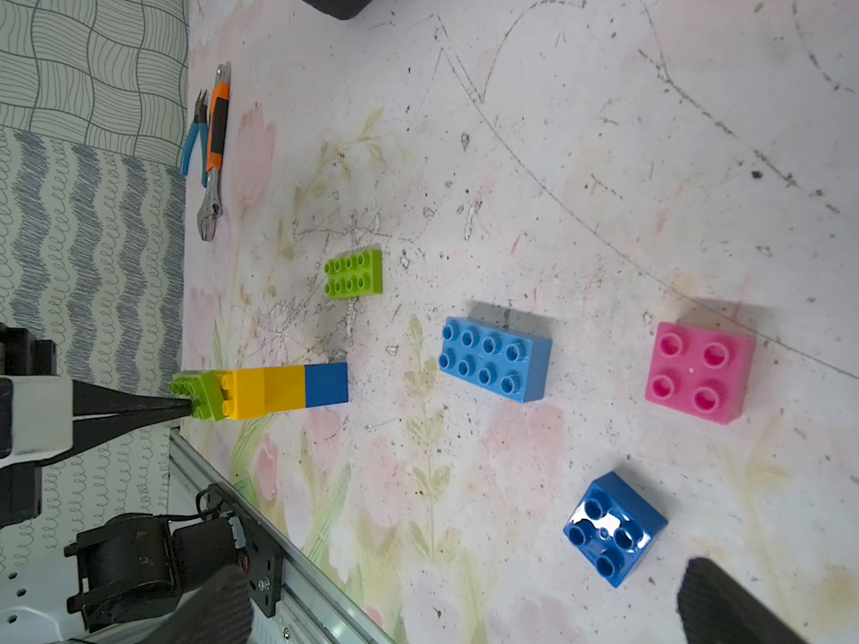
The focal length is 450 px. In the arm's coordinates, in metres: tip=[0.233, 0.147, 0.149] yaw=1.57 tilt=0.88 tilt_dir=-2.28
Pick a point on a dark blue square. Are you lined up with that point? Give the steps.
Dark blue square: at (614, 527)
Spot straight below the gripper: (677, 472)
Gap right in the picture ≈ -0.021 m
Gap up in the picture ≈ -0.023 m
Picture right, in the arm's axes = (cos(yaw), sin(yaw)) = (cos(1.57), sin(1.57)) = (0.001, 1.000)
Picture up, in the arm's axes = (-sin(yaw), cos(yaw)) = (-1.000, 0.001)
Move = gap right * picture right + gap up * picture up = -0.021 * (0.001, 1.000) + (-0.023) * (-1.000, 0.001) = (0.023, -0.021) m
New position = tip + move = (0.233, 0.147) + (0.023, -0.021) = (0.256, 0.126) m
Length of the move = sqrt(0.023^2 + (-0.021)^2) = 0.031 m
Lined up (within 0.02 m)? 0.031 >= 0.02, so no
